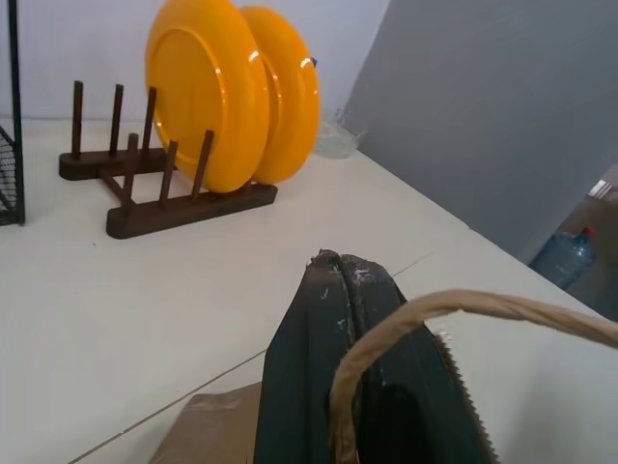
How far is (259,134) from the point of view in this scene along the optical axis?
352 mm

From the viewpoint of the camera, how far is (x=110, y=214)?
13.87 inches

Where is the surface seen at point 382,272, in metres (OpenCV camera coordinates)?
(0.015, 0.008, 0.081)

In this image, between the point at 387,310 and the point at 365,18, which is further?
the point at 365,18

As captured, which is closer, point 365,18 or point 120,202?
point 120,202

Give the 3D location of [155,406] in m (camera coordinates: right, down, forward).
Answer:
(-0.101, 0.112, 0.247)

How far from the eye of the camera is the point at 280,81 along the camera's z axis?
14.95 inches

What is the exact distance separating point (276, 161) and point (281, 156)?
0.011m

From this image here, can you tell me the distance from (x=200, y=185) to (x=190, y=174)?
0.036 m

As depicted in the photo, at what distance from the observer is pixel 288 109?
0.387 m

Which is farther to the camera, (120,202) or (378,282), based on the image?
(120,202)

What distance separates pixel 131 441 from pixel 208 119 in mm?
271

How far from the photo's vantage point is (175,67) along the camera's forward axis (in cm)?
37.3

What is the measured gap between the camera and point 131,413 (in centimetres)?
23.9

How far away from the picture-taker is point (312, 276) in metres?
0.079

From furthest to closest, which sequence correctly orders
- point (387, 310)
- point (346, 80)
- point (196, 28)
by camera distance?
point (346, 80) > point (196, 28) > point (387, 310)

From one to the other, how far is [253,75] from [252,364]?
0.789ft

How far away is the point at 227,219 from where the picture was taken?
434 millimetres

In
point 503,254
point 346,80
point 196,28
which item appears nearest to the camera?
point 196,28

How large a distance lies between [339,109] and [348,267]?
0.862 metres

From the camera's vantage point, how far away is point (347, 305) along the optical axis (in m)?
0.071

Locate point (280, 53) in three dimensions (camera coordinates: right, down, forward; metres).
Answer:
(-0.029, -0.179, 0.371)

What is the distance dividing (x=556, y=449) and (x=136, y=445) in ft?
1.161
